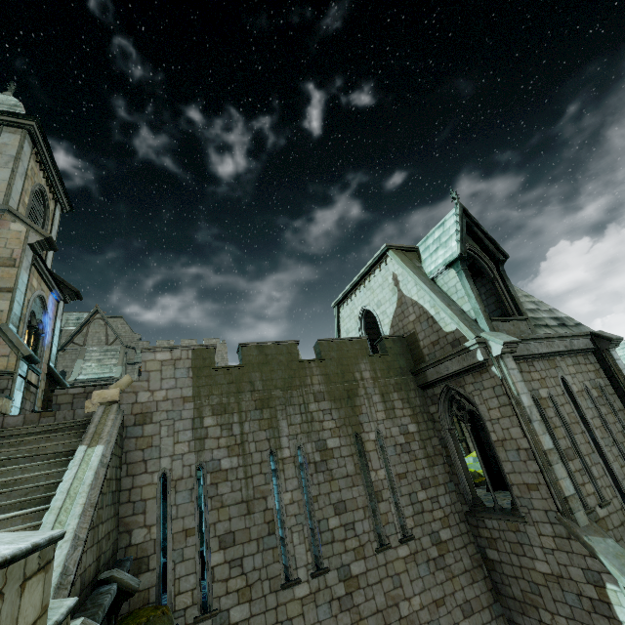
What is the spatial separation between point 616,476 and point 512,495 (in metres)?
4.03

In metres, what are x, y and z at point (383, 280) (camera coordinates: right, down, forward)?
(3.64, -1.63, 16.05)

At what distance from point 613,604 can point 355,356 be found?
9471 millimetres

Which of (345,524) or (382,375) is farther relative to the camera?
(382,375)

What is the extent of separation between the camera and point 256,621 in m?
8.24

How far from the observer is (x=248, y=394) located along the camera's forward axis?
1084 cm

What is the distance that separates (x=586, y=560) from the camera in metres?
8.27

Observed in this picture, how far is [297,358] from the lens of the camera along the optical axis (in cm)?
1211

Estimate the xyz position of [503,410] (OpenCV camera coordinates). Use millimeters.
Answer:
(6296, 3236, 10305)

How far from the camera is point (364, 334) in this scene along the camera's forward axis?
17.9 metres

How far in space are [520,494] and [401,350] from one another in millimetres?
6424

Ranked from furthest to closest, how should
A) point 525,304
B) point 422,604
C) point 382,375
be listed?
point 525,304 > point 382,375 > point 422,604

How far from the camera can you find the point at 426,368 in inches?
511

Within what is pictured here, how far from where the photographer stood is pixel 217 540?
873 cm

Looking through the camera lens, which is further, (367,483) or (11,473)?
(367,483)

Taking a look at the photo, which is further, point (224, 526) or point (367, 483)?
point (367, 483)

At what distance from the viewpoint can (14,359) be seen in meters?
9.98

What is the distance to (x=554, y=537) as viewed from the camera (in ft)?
29.4

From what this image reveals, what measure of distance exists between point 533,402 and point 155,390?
12652 millimetres

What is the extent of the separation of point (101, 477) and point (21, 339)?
8115 mm

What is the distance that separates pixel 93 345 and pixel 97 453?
39519 millimetres

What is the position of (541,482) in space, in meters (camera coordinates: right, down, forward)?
(6.78, 5.04, 9.25)

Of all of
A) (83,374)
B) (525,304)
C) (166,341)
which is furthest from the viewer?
(166,341)
